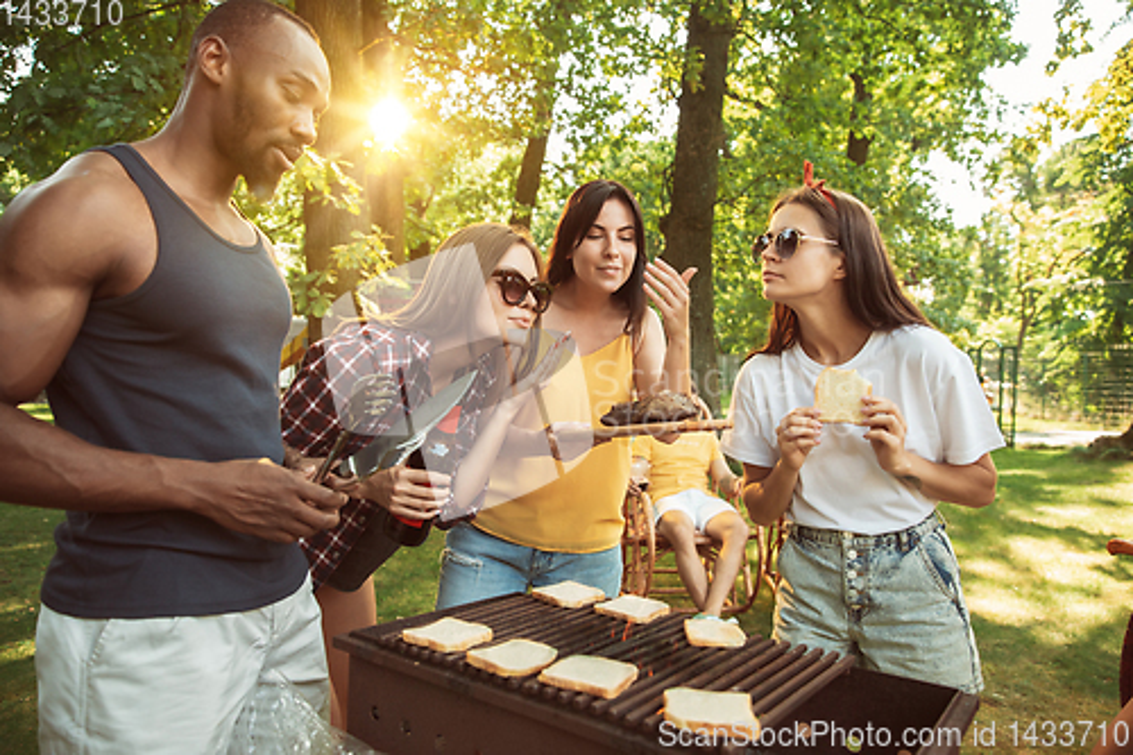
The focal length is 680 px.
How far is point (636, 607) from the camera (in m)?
2.25
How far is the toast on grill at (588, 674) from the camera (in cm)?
170.1
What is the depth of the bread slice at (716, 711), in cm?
152.4
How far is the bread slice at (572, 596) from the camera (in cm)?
242.4
